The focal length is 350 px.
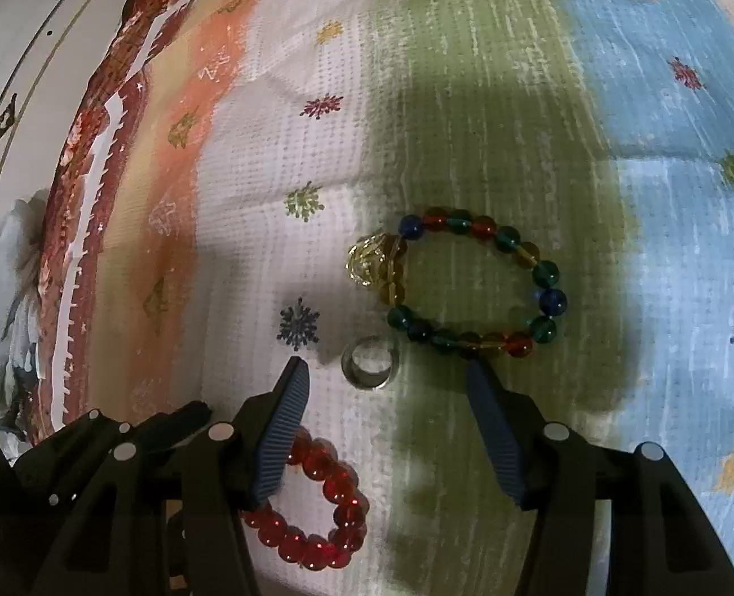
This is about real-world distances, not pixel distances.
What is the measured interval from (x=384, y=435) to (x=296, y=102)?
175mm

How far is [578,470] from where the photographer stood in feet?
0.193

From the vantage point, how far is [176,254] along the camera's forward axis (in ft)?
0.660

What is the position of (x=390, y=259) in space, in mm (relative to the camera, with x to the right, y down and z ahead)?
(9, -15, 135)

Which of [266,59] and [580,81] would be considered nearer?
[580,81]

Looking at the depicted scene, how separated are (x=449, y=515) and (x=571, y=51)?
20.5 centimetres

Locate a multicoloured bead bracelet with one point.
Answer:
(473, 281)

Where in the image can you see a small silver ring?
(370, 364)

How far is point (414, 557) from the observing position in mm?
115

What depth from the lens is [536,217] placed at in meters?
0.111

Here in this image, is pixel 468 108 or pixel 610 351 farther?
pixel 468 108

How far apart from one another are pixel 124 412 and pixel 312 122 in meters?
0.251

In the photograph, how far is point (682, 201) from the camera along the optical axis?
8.4 centimetres

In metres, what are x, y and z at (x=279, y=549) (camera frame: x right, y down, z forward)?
(-0.046, 0.127, 0.137)

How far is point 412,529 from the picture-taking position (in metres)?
0.118

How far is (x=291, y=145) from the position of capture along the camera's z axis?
0.545ft

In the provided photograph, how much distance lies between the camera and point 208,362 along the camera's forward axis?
17.5 cm

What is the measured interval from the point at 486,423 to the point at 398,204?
89 mm
